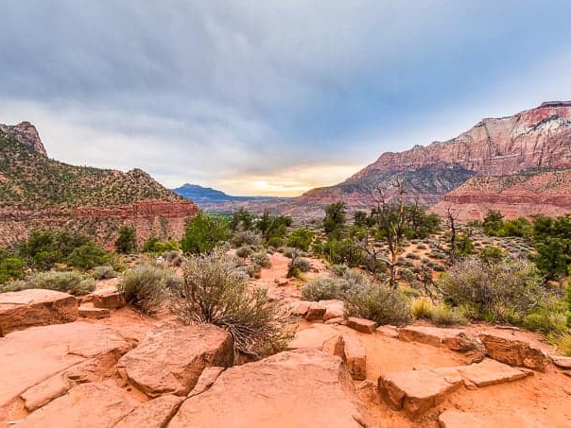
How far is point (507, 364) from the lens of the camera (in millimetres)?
4102

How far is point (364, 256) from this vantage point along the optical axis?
67.1 ft

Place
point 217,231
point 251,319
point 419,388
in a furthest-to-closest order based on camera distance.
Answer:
point 217,231, point 251,319, point 419,388

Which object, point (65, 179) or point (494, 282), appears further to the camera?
point (65, 179)

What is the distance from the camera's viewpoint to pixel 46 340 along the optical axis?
407 centimetres

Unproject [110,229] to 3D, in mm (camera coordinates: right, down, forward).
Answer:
(-26452, 2332, 44065)

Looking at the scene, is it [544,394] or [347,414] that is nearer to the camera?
[347,414]

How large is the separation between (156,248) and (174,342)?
28177 millimetres

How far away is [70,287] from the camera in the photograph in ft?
27.2

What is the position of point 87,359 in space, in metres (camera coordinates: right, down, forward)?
(-2.34, 1.73, 3.45)

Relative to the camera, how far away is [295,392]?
2.60m

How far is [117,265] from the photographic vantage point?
18000mm

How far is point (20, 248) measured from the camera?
24.1 meters

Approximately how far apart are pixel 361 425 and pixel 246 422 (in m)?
0.89

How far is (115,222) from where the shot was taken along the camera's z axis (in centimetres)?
4554

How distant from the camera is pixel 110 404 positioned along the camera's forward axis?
2.48 metres

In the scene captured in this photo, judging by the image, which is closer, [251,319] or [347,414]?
[347,414]

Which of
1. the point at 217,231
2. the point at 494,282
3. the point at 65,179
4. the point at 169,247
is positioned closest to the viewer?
the point at 494,282

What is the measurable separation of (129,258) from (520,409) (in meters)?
25.8

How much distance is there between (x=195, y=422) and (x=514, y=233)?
139 ft

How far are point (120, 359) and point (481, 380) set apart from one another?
4.37 metres

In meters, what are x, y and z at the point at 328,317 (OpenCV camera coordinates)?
(1.05, 2.52, 6.85)

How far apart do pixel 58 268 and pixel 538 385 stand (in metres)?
24.4
